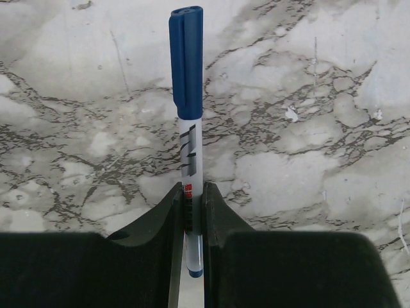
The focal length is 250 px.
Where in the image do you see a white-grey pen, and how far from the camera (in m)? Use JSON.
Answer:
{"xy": [191, 154], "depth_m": 0.115}

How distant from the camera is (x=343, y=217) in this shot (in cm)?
16.5

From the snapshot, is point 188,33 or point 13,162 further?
point 13,162

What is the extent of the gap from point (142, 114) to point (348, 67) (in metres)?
0.12

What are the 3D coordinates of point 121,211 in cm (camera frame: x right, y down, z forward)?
(-5.2, 3.2, 15.2)

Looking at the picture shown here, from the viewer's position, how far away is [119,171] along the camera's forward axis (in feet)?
0.48

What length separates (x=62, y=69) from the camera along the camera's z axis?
0.439 ft

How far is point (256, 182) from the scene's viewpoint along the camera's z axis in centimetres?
15.5

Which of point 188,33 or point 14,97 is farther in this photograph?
point 14,97

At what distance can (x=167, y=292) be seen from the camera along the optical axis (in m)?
0.07

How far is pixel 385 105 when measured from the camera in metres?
0.15

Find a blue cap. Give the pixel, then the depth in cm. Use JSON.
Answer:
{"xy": [187, 61], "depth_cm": 9.6}

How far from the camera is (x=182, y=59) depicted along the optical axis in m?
0.10

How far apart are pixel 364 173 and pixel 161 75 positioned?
0.14 metres

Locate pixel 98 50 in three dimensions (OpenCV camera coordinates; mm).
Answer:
(-58, -57, 133)

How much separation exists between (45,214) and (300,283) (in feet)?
0.53

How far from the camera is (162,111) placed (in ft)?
0.47

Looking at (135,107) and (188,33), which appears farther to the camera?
(135,107)

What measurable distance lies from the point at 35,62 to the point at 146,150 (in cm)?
7.4
